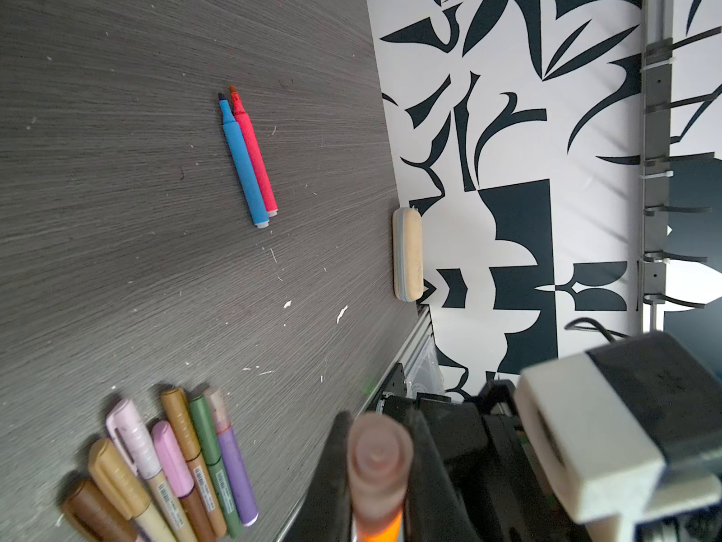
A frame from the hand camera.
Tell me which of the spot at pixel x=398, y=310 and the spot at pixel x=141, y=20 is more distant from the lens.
The spot at pixel x=398, y=310 is more distant.

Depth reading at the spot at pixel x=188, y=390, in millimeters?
267 mm from the camera.

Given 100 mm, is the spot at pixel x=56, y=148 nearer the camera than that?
No

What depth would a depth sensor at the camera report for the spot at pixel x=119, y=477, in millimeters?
About 215 mm from the camera.

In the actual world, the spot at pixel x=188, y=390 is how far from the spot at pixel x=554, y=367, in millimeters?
roughly 278 mm

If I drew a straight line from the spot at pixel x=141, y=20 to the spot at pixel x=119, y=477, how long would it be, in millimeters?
Roughly 314 mm in a straight line.

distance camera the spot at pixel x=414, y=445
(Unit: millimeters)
74 mm from the camera.

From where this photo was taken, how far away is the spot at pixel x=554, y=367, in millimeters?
Maybe 89 mm.

